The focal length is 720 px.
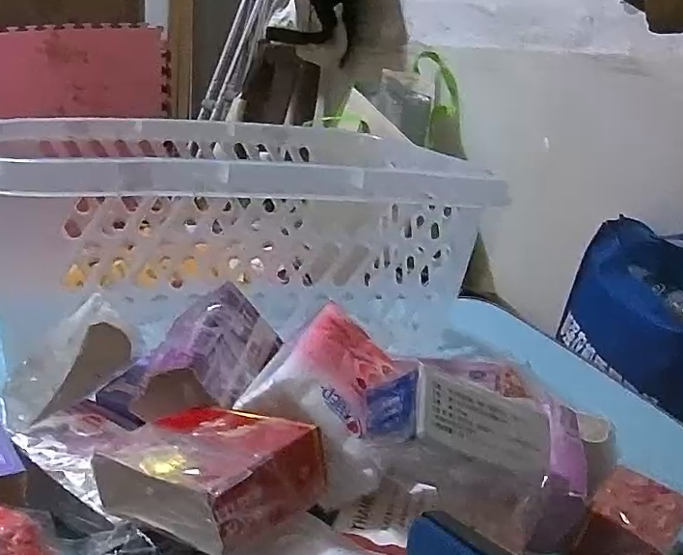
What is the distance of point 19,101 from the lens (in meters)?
2.574

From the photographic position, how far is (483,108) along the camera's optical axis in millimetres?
1215

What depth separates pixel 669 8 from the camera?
59.8cm

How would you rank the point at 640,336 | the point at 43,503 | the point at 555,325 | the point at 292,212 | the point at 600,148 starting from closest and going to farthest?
1. the point at 43,503
2. the point at 292,212
3. the point at 640,336
4. the point at 600,148
5. the point at 555,325

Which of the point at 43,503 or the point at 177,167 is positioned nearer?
the point at 43,503

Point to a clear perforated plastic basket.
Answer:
(221, 208)

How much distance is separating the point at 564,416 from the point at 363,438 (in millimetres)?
117

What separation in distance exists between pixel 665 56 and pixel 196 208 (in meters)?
0.774

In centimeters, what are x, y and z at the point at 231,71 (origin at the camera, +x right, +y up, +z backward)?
(-29.8, 59.6, -201.1)

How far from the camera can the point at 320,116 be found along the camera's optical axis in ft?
5.801

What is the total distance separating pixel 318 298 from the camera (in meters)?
0.363

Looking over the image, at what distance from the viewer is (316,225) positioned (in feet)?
1.125

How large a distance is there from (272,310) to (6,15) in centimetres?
274.1

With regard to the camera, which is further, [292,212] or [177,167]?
[292,212]

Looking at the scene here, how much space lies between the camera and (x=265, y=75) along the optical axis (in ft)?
6.393

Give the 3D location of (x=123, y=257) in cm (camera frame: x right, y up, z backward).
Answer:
(-9.6, 1.0, -31.0)

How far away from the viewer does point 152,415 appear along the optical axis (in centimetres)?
25.4

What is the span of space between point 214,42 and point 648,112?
2.229 metres
